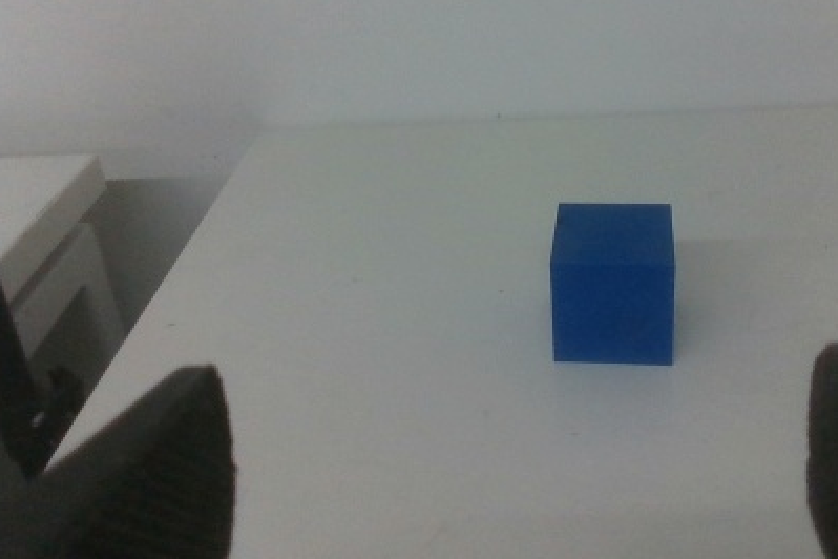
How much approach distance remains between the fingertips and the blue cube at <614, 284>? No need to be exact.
Around 10 in
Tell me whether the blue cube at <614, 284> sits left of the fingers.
No
